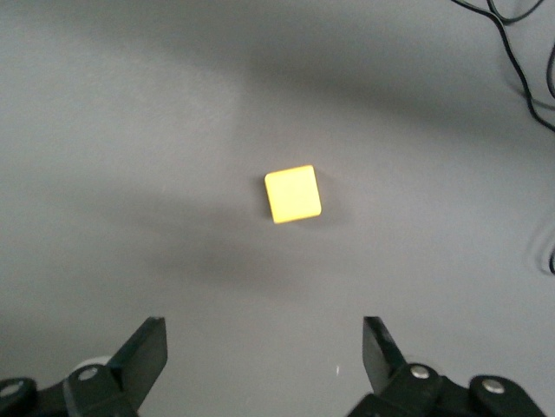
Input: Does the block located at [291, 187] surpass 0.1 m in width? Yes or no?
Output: no
